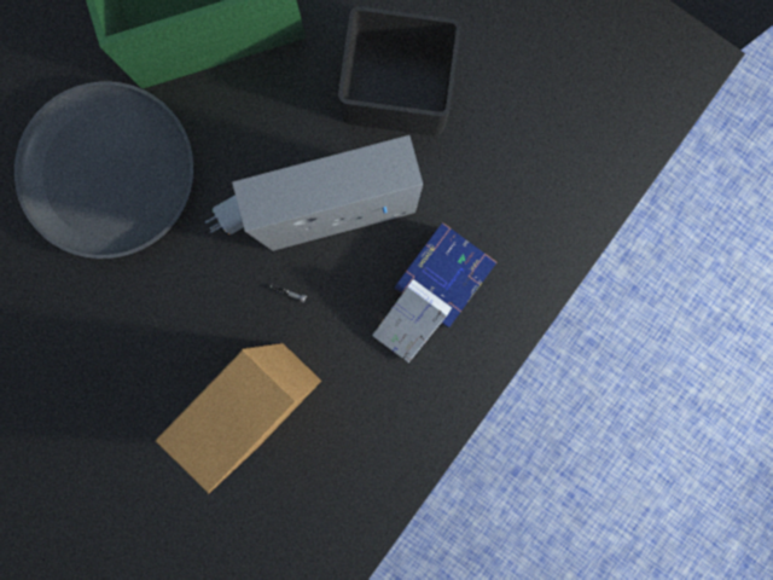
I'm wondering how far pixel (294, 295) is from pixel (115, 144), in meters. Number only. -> 0.280
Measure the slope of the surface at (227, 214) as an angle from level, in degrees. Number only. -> 1
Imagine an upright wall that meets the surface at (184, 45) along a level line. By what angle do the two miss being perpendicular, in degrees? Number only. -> 90
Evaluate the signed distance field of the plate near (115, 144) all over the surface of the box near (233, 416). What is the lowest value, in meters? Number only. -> 0.185
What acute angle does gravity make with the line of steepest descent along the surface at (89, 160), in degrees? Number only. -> 90
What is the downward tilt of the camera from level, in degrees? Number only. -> 87
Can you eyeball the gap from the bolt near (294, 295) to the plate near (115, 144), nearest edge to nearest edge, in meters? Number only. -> 0.132
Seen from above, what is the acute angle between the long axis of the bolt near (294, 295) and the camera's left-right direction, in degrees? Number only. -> 20
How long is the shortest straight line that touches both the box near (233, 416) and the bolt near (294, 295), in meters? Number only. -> 0.053
